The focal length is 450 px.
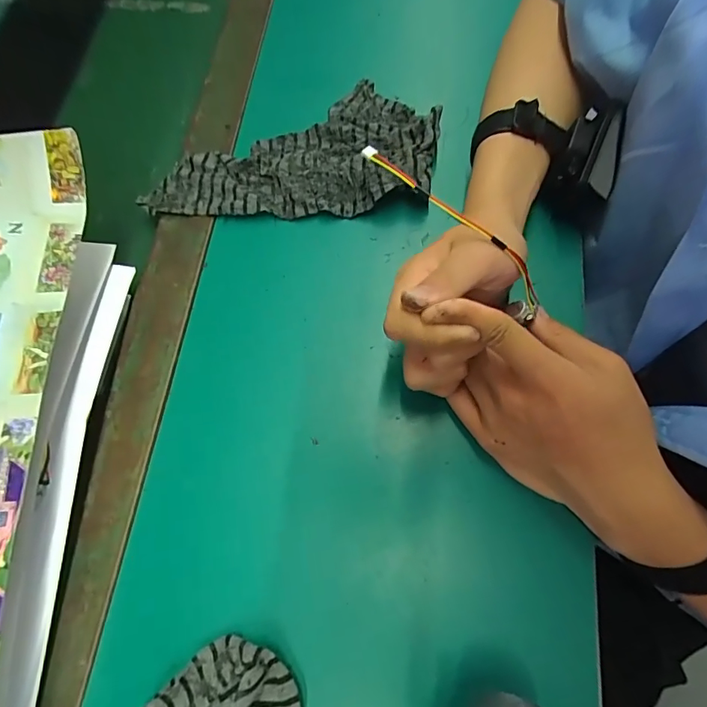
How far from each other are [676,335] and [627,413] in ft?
0.22

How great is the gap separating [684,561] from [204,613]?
11.18 inches

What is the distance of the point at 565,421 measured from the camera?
0.24 m

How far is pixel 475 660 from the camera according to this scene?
0.28m

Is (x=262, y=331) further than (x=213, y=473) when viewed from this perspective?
Yes

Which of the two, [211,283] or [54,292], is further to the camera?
[211,283]

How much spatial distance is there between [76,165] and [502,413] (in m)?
0.33

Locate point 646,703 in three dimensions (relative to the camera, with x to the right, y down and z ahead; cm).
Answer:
(28.2, 33.7, 43.4)

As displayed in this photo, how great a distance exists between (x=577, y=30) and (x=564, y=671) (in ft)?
1.37

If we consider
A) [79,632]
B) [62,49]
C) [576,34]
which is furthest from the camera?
[62,49]

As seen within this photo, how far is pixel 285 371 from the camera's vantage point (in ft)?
1.10

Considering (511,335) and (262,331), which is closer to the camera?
(511,335)

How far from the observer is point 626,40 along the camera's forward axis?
0.30 m

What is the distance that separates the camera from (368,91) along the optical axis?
0.41 meters

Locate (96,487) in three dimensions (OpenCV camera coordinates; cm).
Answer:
(-17.9, 9.3, 31.4)

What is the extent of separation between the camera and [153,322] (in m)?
0.36

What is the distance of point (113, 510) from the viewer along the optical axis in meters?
0.31

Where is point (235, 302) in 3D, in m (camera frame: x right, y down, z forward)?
(-0.093, -0.040, 0.355)

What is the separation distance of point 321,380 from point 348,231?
130 mm

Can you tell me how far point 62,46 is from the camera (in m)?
0.57

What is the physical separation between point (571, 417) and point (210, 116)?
1.342 feet

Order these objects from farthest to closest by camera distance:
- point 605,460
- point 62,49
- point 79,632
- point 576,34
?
point 62,49 > point 576,34 > point 79,632 > point 605,460

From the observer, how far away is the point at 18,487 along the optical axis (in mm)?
250
